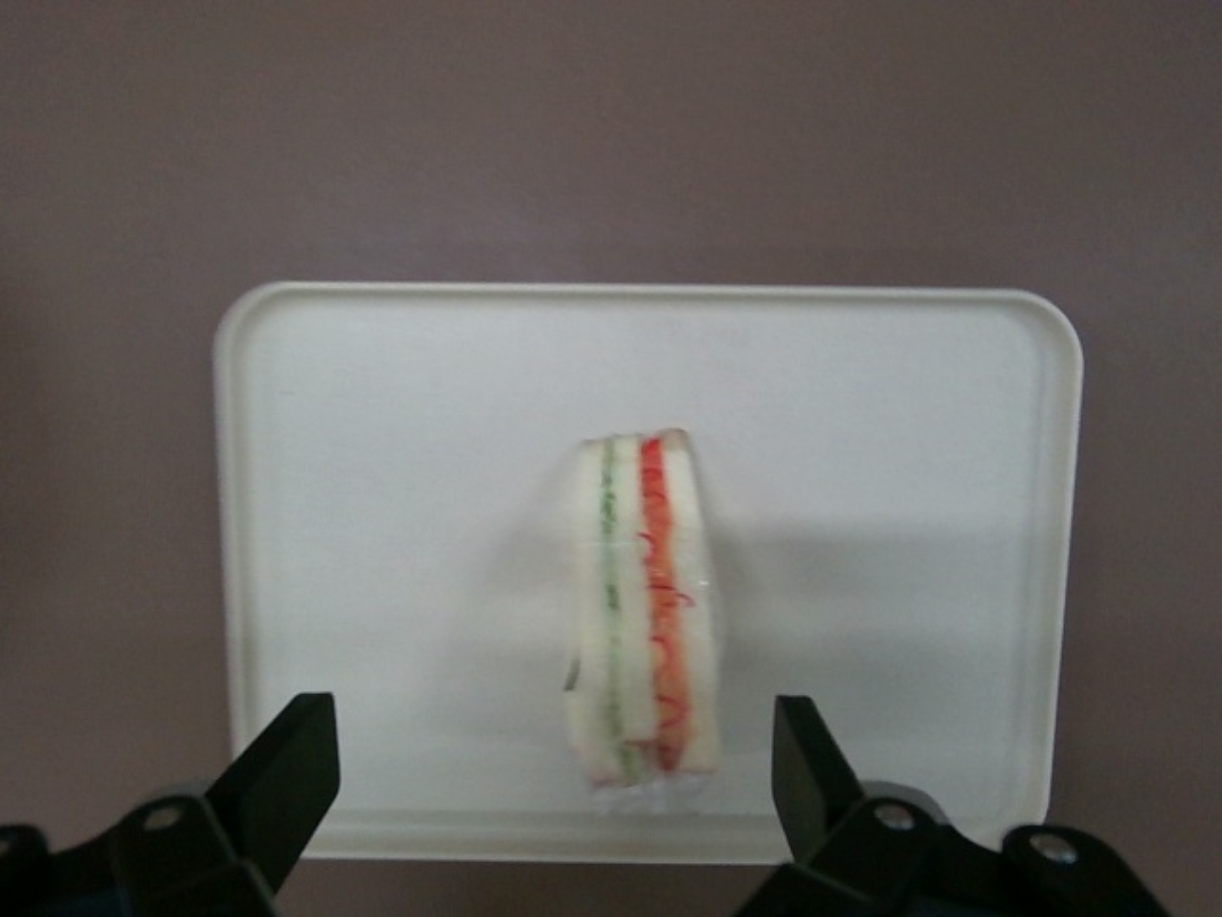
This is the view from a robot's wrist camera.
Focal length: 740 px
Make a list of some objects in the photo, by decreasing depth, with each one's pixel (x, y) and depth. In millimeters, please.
1. white tray: [888, 474]; 333 mm
2. wrapped sandwich: [642, 682]; 276 mm

